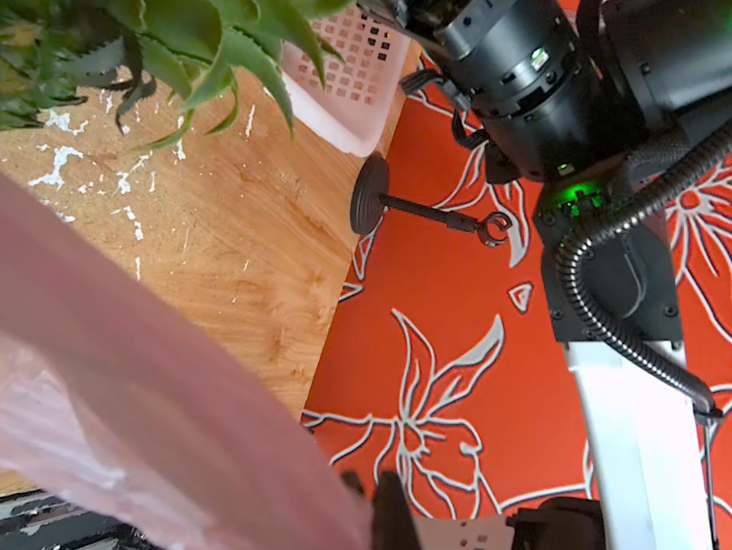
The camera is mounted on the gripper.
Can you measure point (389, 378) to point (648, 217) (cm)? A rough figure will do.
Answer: 66 cm
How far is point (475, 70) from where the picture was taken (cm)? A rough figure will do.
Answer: 19 cm
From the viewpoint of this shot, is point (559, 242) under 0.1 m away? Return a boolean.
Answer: False
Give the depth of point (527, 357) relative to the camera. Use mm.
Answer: 806 mm
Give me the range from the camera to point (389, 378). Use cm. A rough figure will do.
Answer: 86 cm
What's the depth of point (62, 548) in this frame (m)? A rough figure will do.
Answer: 0.42 m
